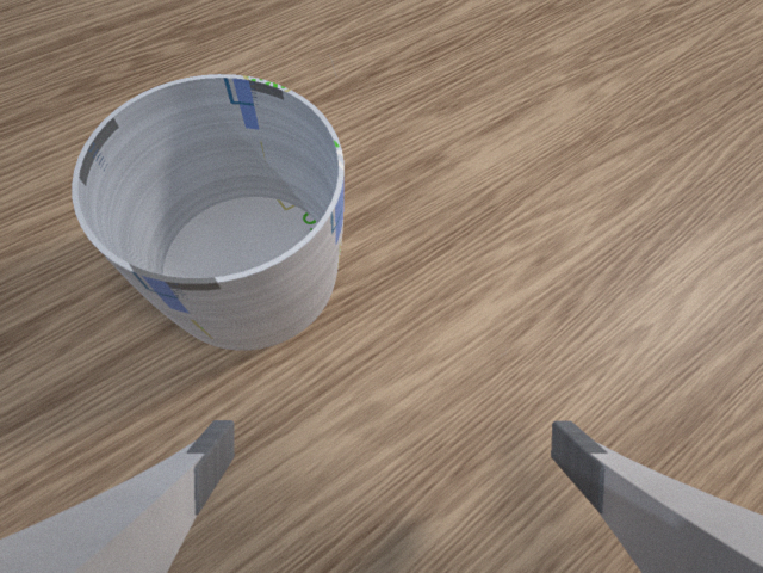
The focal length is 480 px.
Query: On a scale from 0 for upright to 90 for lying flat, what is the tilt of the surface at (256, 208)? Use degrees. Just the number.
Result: 90
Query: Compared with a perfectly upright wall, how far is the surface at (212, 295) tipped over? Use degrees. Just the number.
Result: 0
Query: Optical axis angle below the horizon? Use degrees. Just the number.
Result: 64
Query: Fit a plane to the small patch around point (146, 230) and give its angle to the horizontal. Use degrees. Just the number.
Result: 86
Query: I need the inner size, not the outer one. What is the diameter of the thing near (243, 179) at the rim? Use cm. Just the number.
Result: 9.1
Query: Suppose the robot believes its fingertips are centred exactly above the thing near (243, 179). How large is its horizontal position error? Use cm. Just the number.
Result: 11.2
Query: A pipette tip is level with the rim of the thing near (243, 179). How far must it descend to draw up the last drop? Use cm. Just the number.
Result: 7.4
